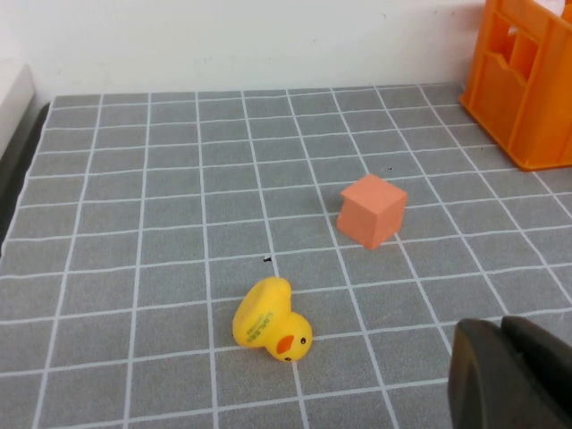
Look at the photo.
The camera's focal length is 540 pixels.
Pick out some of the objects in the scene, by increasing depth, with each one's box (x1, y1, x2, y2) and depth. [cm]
yellow rubber duck: [232, 277, 313, 361]; 32.2 cm
orange cube: [337, 174, 408, 250]; 40.3 cm
orange plastic bin: [461, 0, 572, 171]; 49.6 cm

